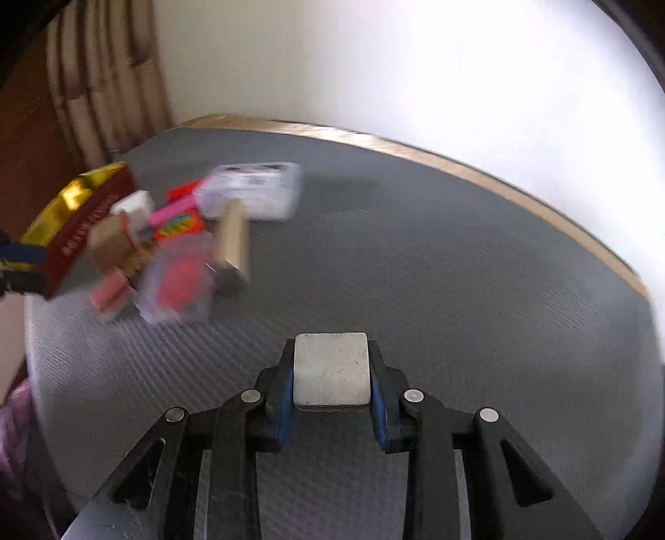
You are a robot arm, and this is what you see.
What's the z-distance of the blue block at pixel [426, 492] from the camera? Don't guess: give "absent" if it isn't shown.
absent

Work out how far the white block at pixel [331, 367] is from the camera's viewpoint. Don't guess: give "absent" if it isn't shown.
9.6 cm

How much distance lies between the surface at [425, 463] and the worktop at pixel [457, 270], point to point? Don't guess: give "absent" if it isn't shown.
16.7 cm

